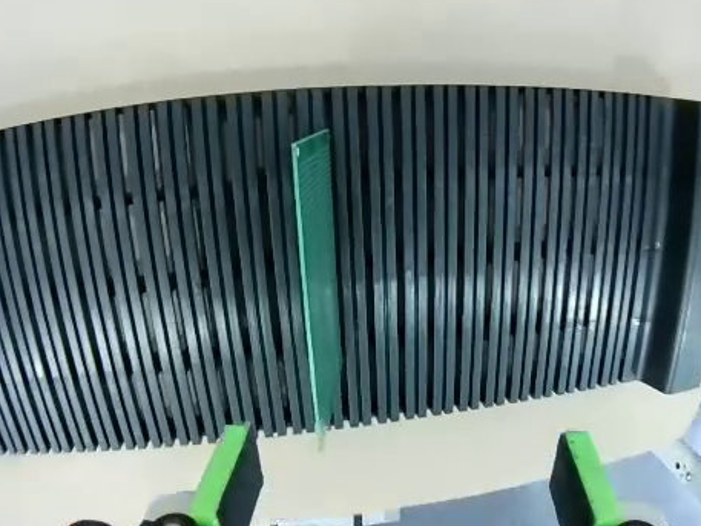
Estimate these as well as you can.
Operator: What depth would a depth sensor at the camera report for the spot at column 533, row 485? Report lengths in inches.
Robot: 61.5 inches
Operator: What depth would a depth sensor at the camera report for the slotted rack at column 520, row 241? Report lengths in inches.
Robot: 10.8 inches
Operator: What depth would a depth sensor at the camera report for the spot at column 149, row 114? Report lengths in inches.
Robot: 9.2 inches
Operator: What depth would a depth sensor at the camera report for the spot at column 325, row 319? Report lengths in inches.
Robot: 10.4 inches
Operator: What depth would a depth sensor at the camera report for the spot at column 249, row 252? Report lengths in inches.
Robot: 10.3 inches
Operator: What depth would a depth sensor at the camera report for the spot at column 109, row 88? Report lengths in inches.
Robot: 9.7 inches
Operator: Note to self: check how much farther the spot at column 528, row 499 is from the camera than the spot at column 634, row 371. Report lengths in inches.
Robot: 49.8 inches
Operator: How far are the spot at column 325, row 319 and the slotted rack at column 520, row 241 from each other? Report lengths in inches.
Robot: 4.2 inches
